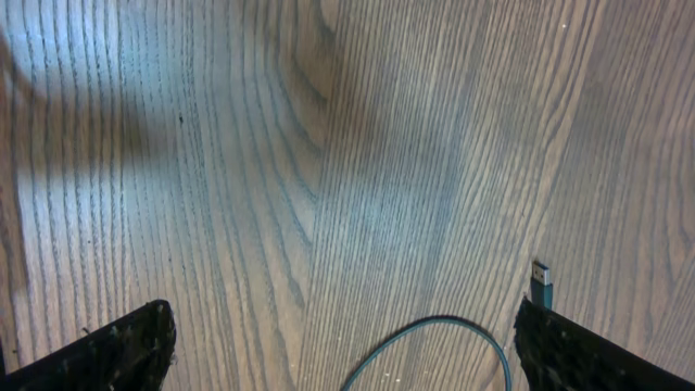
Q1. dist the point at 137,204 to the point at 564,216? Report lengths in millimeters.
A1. Just about 290 millimeters.

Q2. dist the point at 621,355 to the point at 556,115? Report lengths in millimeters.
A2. Just about 205 millimeters.

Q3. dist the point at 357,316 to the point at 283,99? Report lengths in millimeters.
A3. Just about 160 millimeters.

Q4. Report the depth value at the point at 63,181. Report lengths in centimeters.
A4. Maybe 21.6 centimeters.

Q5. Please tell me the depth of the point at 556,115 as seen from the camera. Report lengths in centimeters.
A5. Depth: 23.1 centimeters.

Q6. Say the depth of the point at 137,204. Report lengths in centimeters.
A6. About 22.3 centimeters.

